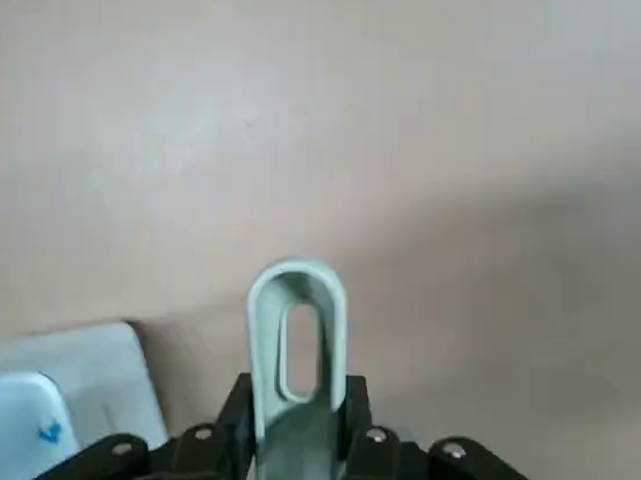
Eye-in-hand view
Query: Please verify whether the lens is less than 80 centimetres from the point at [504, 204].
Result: Yep
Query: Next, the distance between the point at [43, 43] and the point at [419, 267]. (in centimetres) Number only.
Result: 36.9
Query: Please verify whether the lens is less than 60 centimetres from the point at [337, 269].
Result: Yep
